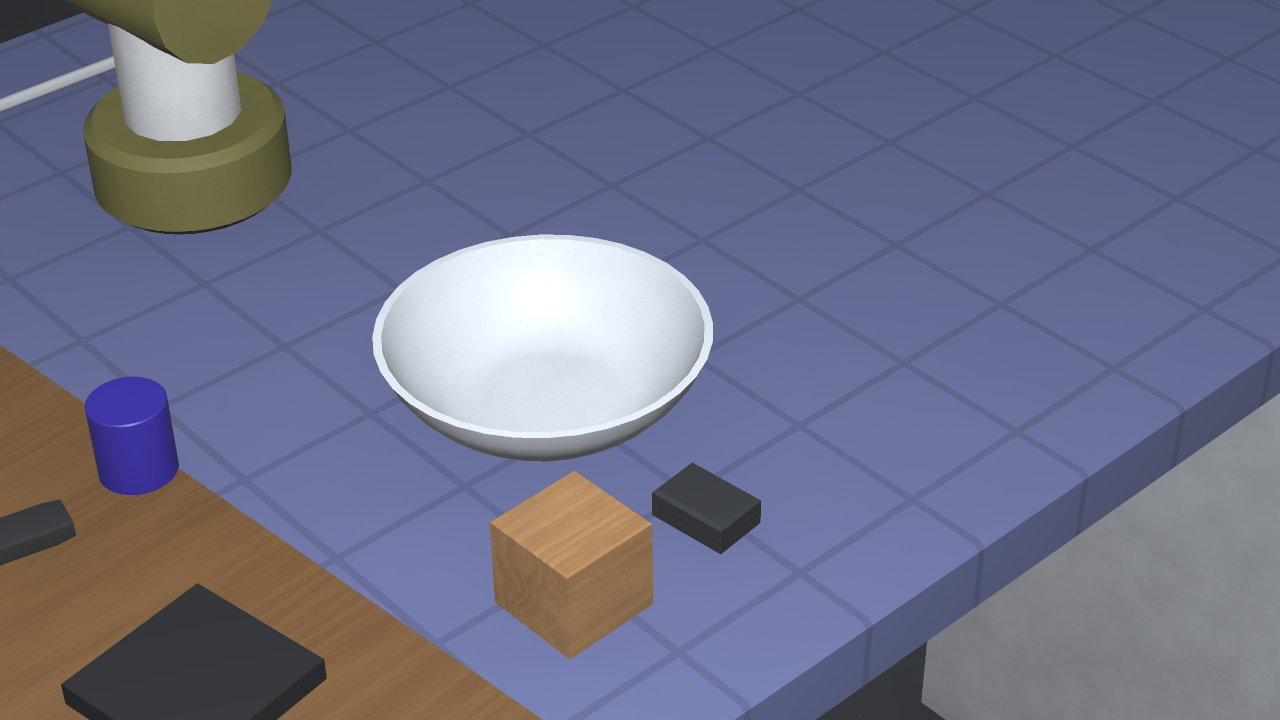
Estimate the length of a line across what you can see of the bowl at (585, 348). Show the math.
Physical span ≈ 11.5 cm
Opposite edges: (373, 348), (710, 348)
Apparent span = 710 - 373 = 337 px
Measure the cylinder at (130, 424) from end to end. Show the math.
Physical span ≈ 3.9 cm
Opposite edges: (121, 378), (144, 493)
Apparent span = √((144 - 121)² + (493 - 378)²) = 117 px
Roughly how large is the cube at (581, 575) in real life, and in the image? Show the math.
Physical span ≈ 4.9 cm
Opposite edges: (529, 498), (616, 627)
Apparent span = √((616 - 529)² + (627 - 498)²) = 156 px
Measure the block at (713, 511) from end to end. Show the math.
Physical span ≈ 3.2 cm
Opposite edges: (664, 483), (747, 531)
Apparent span = √((747 - 664)² + (531 - 483)²) = 96 px
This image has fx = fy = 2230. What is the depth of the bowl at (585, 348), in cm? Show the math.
Depth = focal length × physical span / apparent span = 2230 × 11.5 / 337 = 76.1 cm
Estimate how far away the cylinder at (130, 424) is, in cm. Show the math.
Depth = focal length × physical span / apparent span = 2230 × 3.9 / 117 = 74.3 cm
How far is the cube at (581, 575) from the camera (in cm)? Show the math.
Depth = focal length × physical span / apparent span = 2230 × 4.9 / 156 = 70.0 cm
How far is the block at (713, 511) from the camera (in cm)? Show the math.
Depth = focal length × physical span / apparent span = 2230 × 3.2 / 96 = 74.3 cm
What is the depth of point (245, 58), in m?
0.984
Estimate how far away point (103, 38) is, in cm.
100.0
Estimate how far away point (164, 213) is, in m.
0.864
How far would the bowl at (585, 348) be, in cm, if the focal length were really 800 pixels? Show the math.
Depth = focal length × physical span / apparent span = 800 × 11.5 / 337 = 27.3 cm
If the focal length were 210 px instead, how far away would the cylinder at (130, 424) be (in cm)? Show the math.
Depth = focal length × physical span / apparent span = 210 × 3.9 / 117 = 7.0 cm
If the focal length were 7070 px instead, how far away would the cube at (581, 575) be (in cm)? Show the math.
Depth = focal length × physical span / apparent span = 7070 × 4.9 / 156 = 222.1 cm
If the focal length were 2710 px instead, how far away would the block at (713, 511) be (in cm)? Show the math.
Depth = focal length × physical span / apparent span = 2710 × 3.2 / 96 = 90.3 cm
